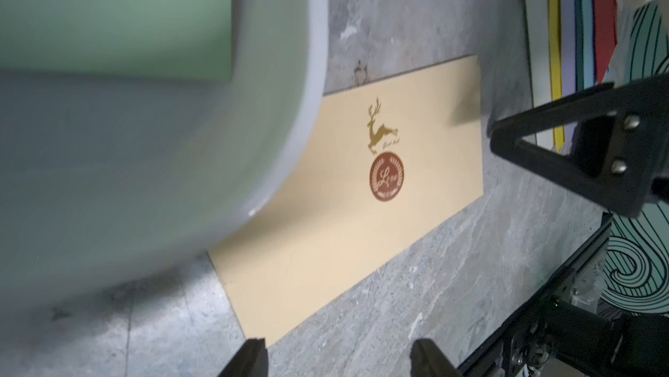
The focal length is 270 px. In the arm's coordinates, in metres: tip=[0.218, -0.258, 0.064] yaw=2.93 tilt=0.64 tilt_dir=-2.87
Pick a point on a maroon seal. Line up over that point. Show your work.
Maroon seal: pixel (387, 169)
Where the gripper would land: (278, 280)
Error right in the image ≈ 0.076 m
Error up in the image ≈ 0.052 m
Image right, in the arm's axes = (cos(yaw), sin(yaw)) = (cos(2.93), sin(2.93)) = (-0.978, 0.210)
Image up, in the arm's axes = (-sin(yaw), cos(yaw)) = (-0.210, -0.978)
Move = error right × image right + error up × image up = 0.076 × (-0.978, 0.210) + 0.052 × (-0.210, -0.978) = (-0.085, -0.035) m
Target = tip + move = (0.218, -0.258) + (-0.085, -0.035) = (0.133, -0.293) m
Length of the move = √((-0.085)² + (-0.035)²) = 0.092 m
Lined up before the move (within 0.02 m)? 0.092 ≥ 0.02, so no
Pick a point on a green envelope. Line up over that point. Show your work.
Green envelope: pixel (123, 15)
Where the gripper would land: (278, 280)
Error right in the image ≈ -0.052 m
Error up in the image ≈ 0.109 m
Image right, in the arm's axes = (cos(yaw), sin(yaw)) = (cos(2.93), sin(2.93)) = (-0.978, 0.210)
Image up, in the arm's axes = (-sin(yaw), cos(yaw)) = (-0.210, -0.978)
Move = error right × image right + error up × image up = -0.052 × (-0.978, 0.210) + 0.109 × (-0.210, -0.978) = (0.028, -0.118) m
Target = tip + move = (0.218, -0.258) + (0.028, -0.118) = (0.246, -0.376) m
Length of the move = √(0.028² + (-0.118)²) = 0.121 m
Lined up before the move (within 0.02 m)? 0.121 ≥ 0.02, so no
